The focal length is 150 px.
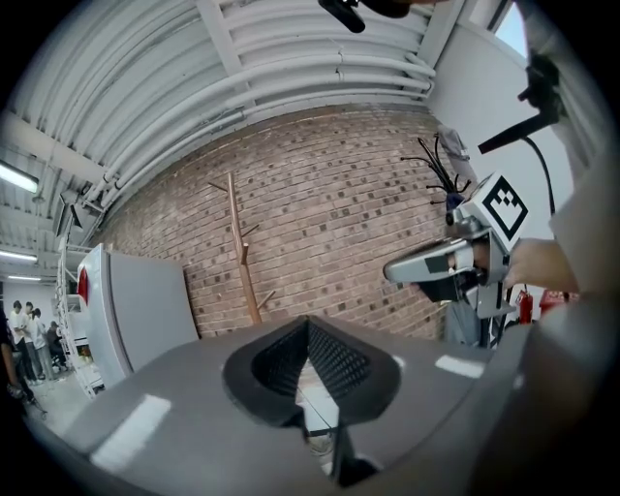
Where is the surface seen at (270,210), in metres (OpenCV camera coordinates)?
(-0.241, -0.222, 0.874)

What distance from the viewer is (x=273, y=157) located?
3.070ft

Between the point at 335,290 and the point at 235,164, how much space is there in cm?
112.7

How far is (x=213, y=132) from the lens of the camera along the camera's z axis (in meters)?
1.032

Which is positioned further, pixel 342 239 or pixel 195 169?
pixel 195 169

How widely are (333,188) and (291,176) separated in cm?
29.0

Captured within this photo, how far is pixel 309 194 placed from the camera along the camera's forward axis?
0.879 m

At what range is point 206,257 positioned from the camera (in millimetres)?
856

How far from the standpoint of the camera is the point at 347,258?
2.666 ft

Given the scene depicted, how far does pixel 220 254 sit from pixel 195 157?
3.260ft

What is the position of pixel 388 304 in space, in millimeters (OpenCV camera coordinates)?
(464, 341, 760)

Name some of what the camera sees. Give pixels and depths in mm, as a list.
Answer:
- bare pole [242,252]: 465 mm

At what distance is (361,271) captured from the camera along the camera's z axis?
798 mm

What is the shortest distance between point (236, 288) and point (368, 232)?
864mm

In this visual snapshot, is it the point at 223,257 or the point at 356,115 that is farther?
the point at 356,115

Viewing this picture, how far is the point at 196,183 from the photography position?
37.39 inches

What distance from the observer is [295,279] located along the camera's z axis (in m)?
0.811
